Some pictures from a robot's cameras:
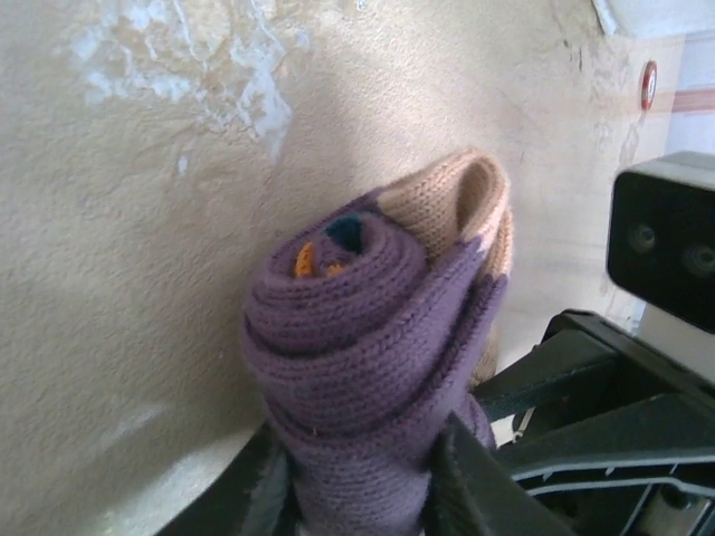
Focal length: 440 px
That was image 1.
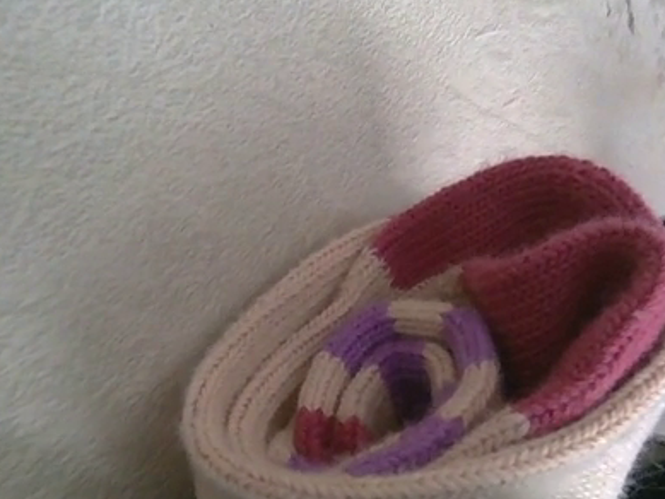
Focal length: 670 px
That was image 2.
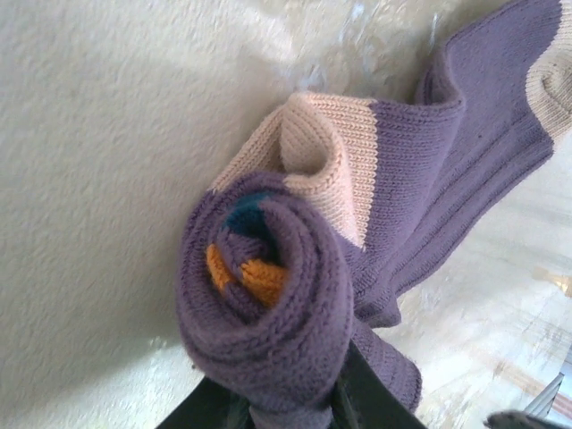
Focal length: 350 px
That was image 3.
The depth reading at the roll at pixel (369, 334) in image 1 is 2.5 inches.
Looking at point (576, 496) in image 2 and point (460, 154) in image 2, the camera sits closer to point (576, 496) in image 2.
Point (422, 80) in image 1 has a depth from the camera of 5.1 inches.
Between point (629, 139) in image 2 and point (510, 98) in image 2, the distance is 3.1 inches.
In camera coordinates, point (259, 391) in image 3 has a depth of 2.5 inches.
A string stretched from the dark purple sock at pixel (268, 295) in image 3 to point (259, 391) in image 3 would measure 0.7 inches.
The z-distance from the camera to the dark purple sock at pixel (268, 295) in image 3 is 2.8 inches.
